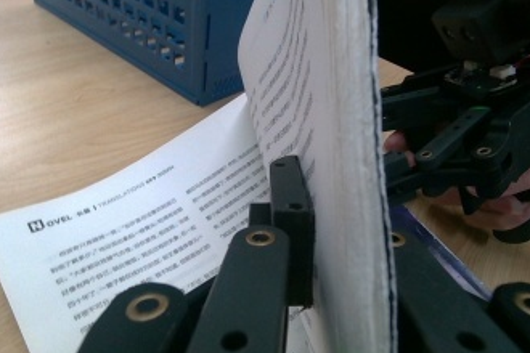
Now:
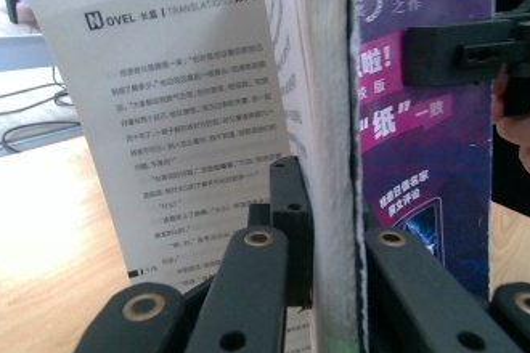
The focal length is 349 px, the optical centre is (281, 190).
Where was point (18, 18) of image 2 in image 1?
out of view
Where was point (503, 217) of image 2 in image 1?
hidden
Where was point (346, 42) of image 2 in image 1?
moved
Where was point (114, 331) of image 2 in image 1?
on the gripper
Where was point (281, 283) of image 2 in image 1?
on the gripper
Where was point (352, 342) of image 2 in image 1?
moved
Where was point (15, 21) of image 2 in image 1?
out of view
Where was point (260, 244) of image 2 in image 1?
on the gripper
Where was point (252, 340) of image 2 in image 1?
on the gripper
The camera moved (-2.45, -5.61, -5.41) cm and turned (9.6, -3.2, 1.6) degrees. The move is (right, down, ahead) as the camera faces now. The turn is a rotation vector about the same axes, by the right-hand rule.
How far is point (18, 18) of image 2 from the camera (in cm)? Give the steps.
Match in image 1: out of view, so can't triangulate
Depth by eye ≈ 168.2 cm
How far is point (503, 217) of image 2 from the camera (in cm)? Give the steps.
Match in image 1: hidden, so can't triangulate
Depth by eye ≈ 44.1 cm
